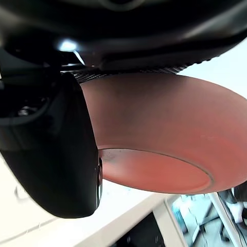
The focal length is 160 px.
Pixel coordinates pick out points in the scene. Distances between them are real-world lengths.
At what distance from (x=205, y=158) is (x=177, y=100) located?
3.5cm

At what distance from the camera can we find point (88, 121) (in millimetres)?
64

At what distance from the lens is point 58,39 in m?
0.046

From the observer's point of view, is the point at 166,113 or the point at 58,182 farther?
the point at 166,113

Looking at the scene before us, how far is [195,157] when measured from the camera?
8.1cm

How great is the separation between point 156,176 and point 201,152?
100mm

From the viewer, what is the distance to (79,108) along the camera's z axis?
0.057 metres

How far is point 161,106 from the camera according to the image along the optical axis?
74 mm

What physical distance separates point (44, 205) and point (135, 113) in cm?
5.4

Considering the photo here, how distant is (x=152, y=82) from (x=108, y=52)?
28 mm

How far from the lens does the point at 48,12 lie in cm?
4.0

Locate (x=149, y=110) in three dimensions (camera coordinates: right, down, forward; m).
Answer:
(0.013, -0.006, 0.074)

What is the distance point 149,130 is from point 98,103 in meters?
0.028

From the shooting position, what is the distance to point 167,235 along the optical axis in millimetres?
522

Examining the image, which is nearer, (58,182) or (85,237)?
(58,182)

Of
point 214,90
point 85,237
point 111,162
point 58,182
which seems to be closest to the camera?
point 58,182

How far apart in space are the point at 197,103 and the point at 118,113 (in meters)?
0.038

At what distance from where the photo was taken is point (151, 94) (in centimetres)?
7.4

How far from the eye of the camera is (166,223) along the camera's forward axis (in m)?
0.544

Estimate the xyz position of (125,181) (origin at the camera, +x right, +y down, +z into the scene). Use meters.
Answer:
(0.002, 0.072, 0.190)

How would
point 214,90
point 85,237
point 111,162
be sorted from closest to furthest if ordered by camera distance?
point 214,90
point 111,162
point 85,237

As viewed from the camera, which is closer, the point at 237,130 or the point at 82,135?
the point at 82,135
